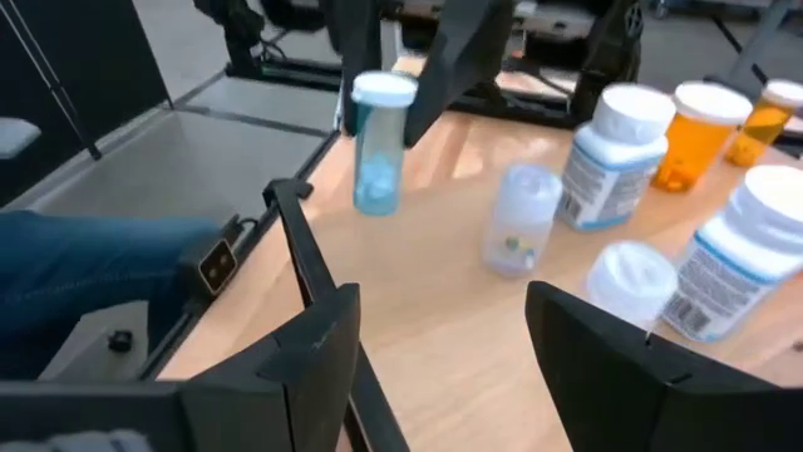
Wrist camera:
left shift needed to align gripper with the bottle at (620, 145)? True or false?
false
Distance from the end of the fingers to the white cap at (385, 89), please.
92 mm
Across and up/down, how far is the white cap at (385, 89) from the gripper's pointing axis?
left: 18 mm, up: 51 mm
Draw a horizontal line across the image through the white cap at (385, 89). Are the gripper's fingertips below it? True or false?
true
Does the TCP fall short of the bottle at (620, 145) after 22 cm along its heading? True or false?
false
